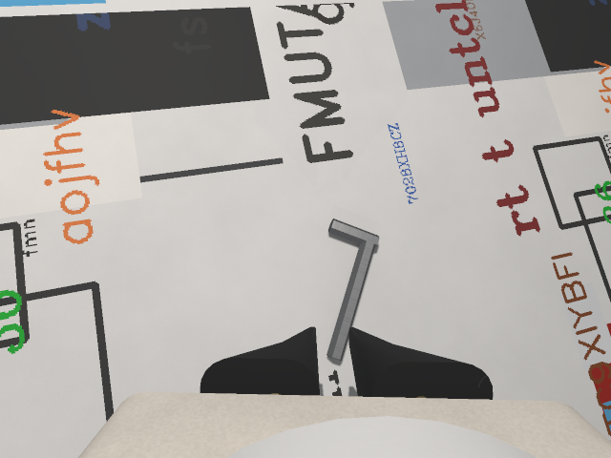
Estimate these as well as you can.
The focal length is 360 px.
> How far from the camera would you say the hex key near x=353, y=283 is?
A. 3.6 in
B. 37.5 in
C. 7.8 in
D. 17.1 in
C
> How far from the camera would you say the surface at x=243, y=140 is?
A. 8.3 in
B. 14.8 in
A
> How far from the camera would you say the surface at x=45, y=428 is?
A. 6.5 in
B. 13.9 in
A
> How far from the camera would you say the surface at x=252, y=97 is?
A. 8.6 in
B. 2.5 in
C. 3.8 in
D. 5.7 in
A
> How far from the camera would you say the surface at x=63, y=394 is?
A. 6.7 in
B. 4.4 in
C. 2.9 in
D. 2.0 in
A
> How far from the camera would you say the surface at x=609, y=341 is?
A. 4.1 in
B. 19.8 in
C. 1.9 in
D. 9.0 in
D
